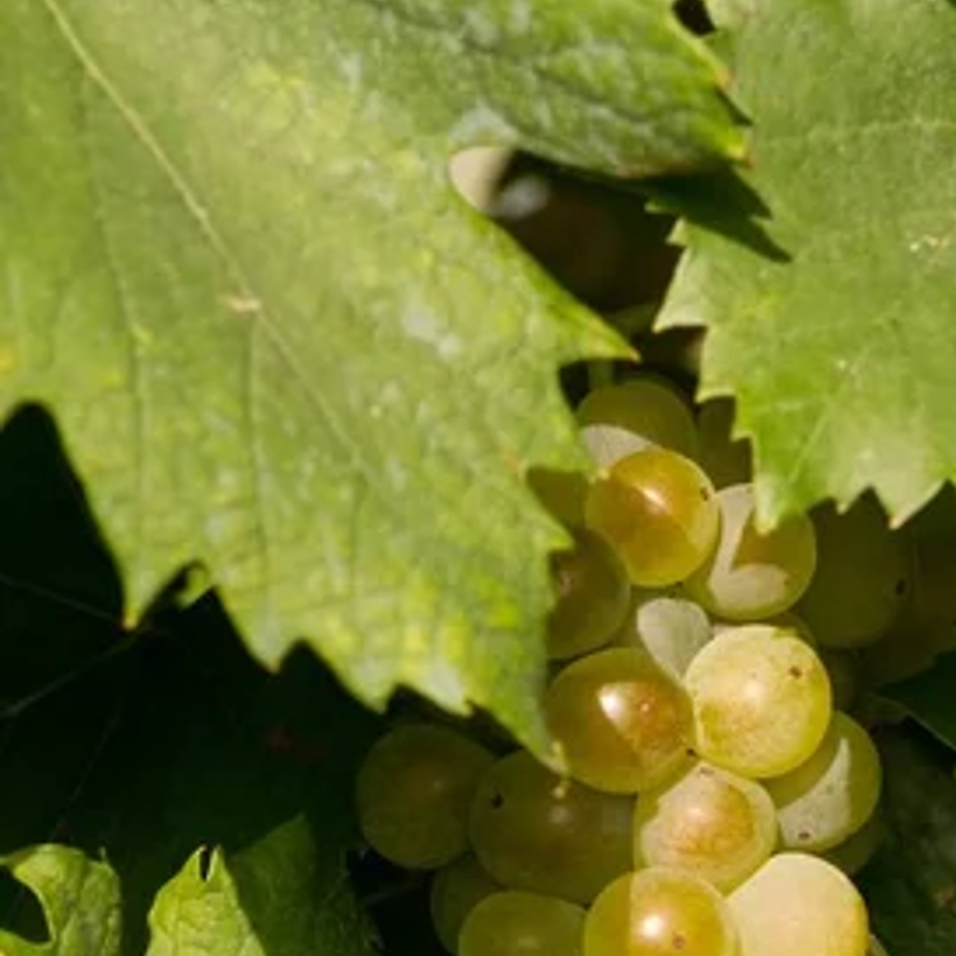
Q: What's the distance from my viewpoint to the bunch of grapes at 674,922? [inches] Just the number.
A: 16.6
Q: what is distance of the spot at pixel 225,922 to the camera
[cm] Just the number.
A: 42.6
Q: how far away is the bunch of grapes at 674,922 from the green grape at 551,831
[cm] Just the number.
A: 1.6
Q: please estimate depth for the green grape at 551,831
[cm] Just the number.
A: 42.5
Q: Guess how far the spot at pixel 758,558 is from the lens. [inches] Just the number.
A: 16.9
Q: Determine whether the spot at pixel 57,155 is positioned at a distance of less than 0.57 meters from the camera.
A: Yes
